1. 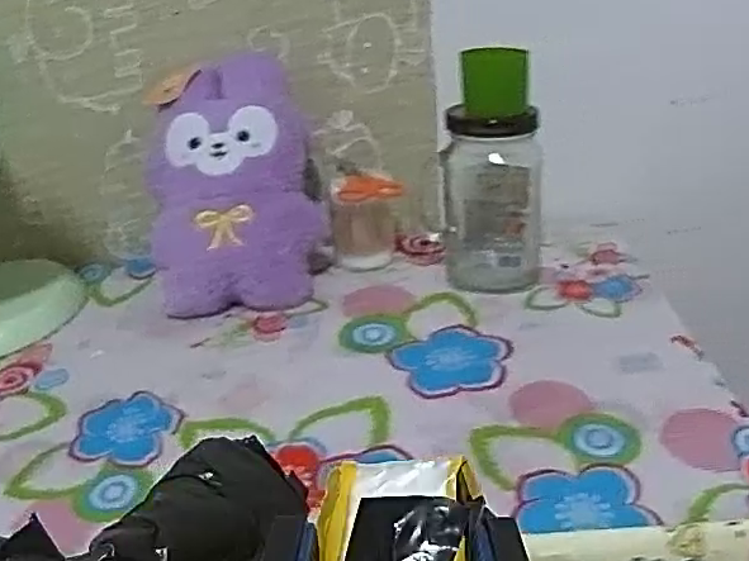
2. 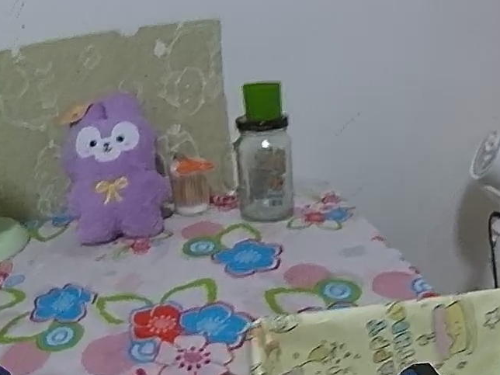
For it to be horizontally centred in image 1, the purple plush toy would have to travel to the right.
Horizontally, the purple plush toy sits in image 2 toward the left.
